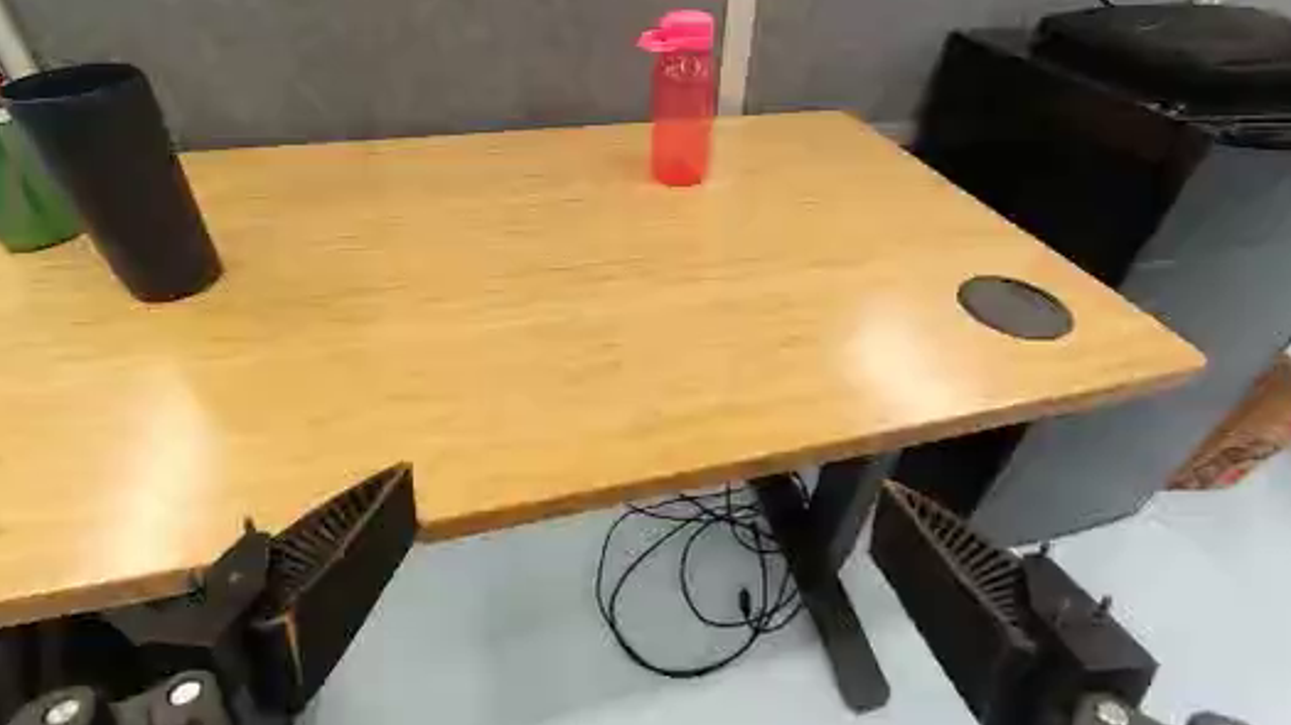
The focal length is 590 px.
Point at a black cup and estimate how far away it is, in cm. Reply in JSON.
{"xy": [92, 121], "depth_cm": 40.4}
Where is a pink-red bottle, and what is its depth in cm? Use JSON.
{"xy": [682, 38], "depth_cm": 60.4}
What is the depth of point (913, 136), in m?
1.025
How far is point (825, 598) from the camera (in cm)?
98.1
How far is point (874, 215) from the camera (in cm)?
67.5
